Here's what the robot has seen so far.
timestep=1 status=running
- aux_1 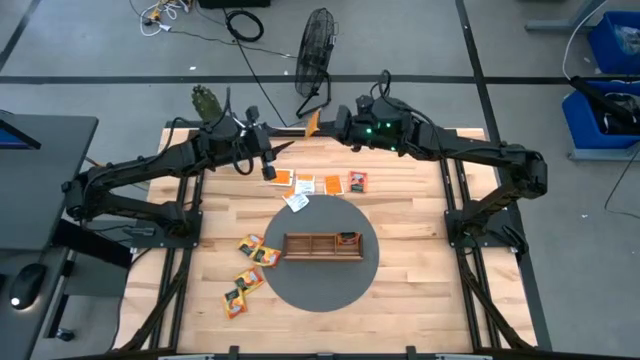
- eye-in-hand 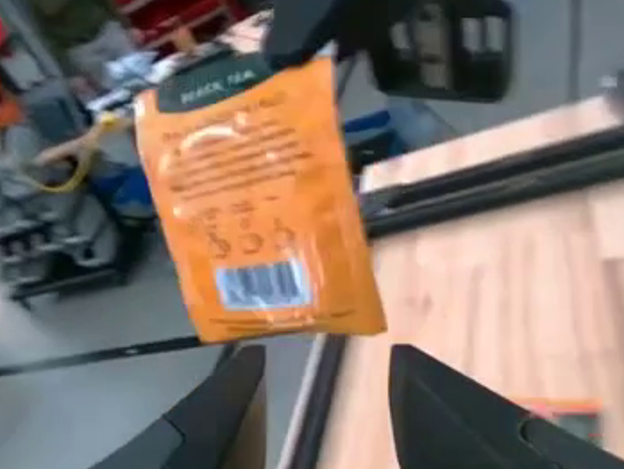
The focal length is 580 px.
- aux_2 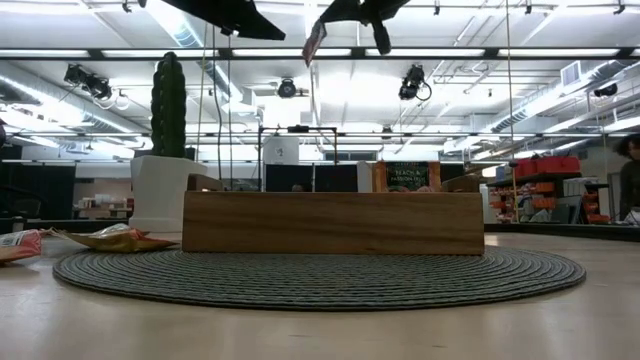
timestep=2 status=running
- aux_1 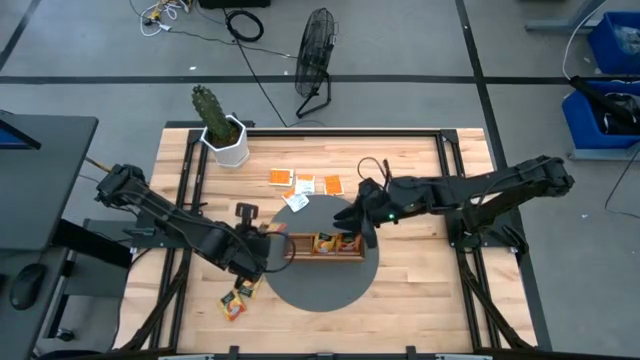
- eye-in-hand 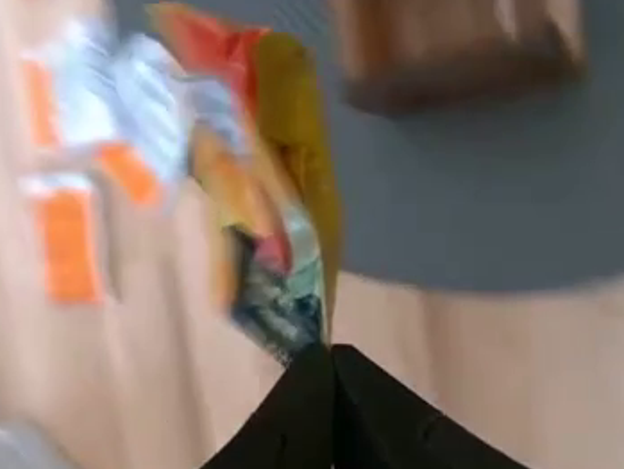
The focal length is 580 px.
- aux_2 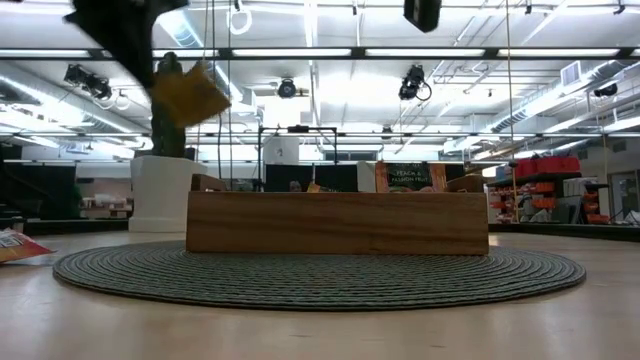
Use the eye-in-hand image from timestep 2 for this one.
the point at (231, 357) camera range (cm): 31
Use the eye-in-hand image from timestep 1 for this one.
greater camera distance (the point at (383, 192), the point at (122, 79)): point at (122, 79)
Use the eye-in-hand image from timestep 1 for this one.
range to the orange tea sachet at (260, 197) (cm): 15
